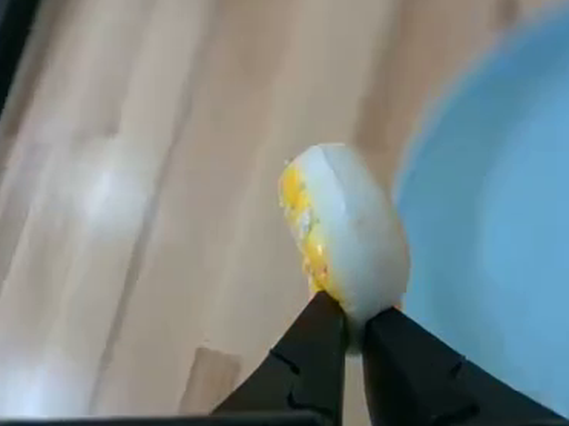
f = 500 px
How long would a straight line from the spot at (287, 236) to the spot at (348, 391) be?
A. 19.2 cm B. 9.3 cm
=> A. 19.2 cm
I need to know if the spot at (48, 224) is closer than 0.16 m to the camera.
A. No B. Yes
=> A. No
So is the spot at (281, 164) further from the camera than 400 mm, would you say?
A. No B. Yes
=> A. No
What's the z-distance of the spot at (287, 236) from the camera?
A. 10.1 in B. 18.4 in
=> A. 10.1 in
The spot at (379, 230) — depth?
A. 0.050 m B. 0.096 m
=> B. 0.096 m
